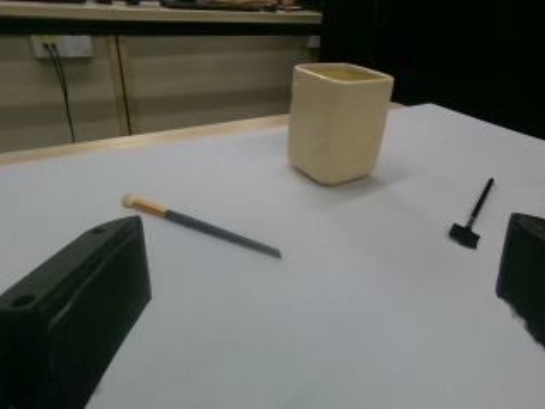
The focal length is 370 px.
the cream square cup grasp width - 10.0 cm
